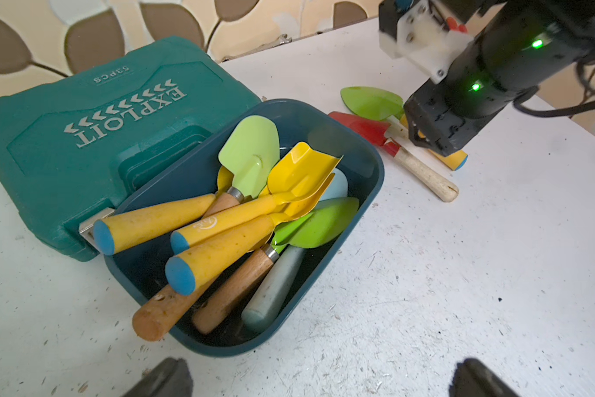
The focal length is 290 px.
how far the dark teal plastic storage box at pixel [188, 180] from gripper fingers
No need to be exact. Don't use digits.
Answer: Twenty-four centimetres.
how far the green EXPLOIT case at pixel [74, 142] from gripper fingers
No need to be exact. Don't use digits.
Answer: Thirty-two centimetres.
